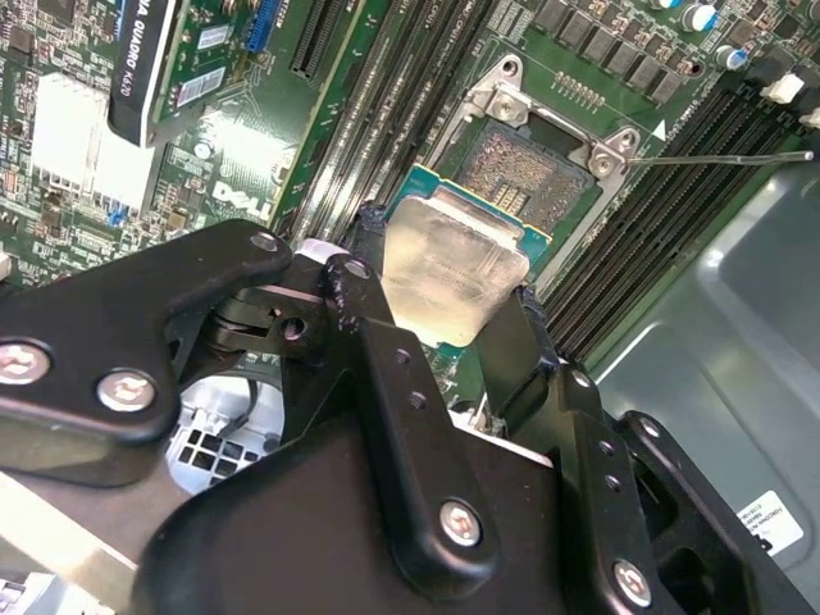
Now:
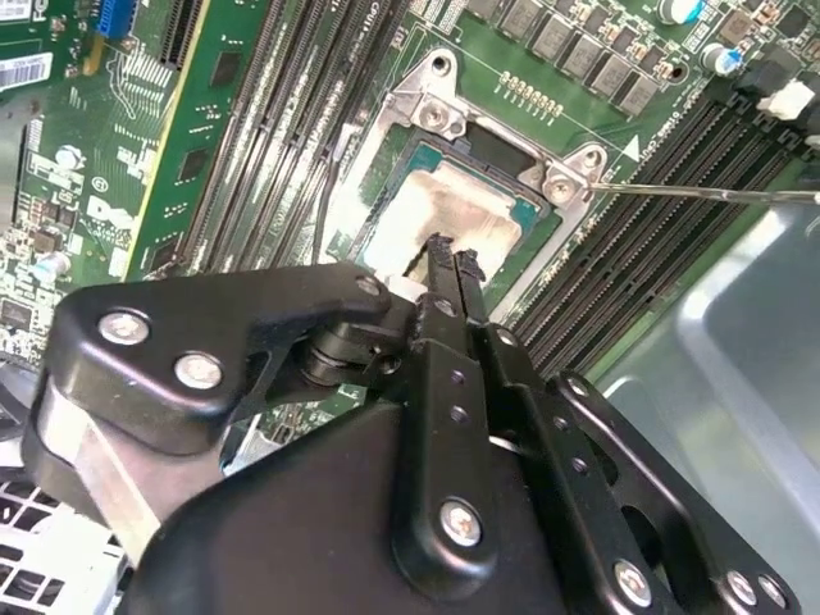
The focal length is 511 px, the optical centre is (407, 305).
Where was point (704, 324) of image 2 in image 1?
[721, 276]
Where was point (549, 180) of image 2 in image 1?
[594, 157]
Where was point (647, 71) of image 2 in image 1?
[672, 68]
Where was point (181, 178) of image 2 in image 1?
[308, 162]
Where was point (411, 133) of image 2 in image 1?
[484, 122]
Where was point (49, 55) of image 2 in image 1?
[223, 69]
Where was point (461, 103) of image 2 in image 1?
[525, 97]
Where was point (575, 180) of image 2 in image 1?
[615, 156]
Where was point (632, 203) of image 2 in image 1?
[660, 174]
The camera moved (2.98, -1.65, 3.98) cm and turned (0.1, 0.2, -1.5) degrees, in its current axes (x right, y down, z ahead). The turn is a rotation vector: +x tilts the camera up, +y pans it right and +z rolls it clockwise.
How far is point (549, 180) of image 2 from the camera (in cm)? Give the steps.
Same point in image 1: (594, 157)
Lens distortion: small
With the camera's turn undone = (594, 157) rotated by (-0.1, -0.2, 1.5) degrees = (596, 163)
Parallax in x = 596 - 549 = 47 px
Pixels from centre = 596 - 407 = 189 px
Depth = (focal length × move right - pixels from centre × move ahead) / parallax = (511 × 2.98 - 189 × 3.98) / 47 = (1522.78 - 752.22) / 47 = 770.56 / 47 = 16.4 cm
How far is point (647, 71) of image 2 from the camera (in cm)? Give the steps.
Same point in image 1: (672, 68)
Lens distortion: small
With the camera's turn undone = (672, 68) rotated by (-0.1, -0.2, 1.5) degrees = (676, 76)
Parallax in x = 676 - 647 = 29 px
Pixels from centre = 676 - 407 = 269 px
Depth = (focal length × move right - pixels from centre × move ahead) / parallax = (511 × 2.98 - 269 × 3.98) / 29 = (1522.78 - 1070.62) / 29 = 452.16 / 29 = 15.6 cm
